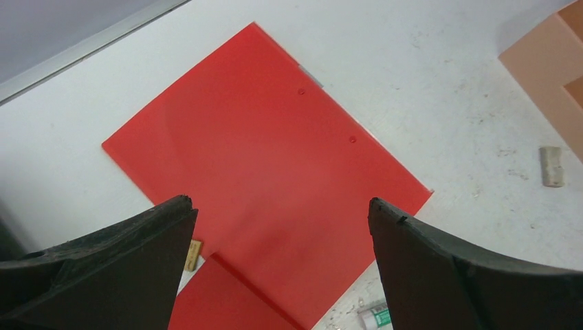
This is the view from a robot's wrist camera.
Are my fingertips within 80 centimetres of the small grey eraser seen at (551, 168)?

yes

